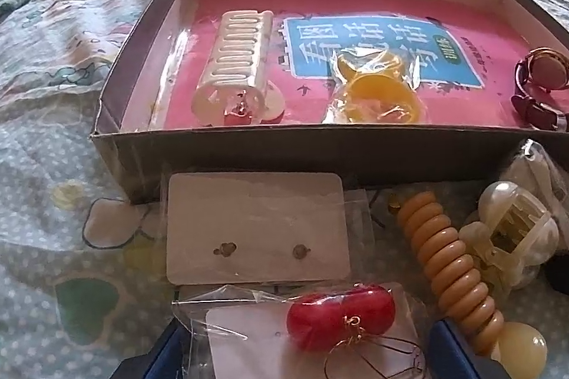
After rotating the image 360 degrees, is the blank earring card located at (278, 226) on the right or left of the maroon watch?
left
To shift a digital zoom from framing the maroon watch to framing the blank earring card located at (278, 226), which horizontal direction must the view pan in the image, left or right?
left
A puck slides from the box located at (485, 24) horizontally toward the right border of the image. Will it go over the image's central vertical line?
no
If the maroon watch were picked up and set down right beside the blank earring card located at (278, 226), would it have moved mostly toward the camera or away from the camera?
toward the camera
Suppose we store range-from-camera for the blank earring card located at (278, 226) and the maroon watch. Which gets the minimum of the two ranges, the blank earring card located at (278, 226) or the maroon watch?
the blank earring card
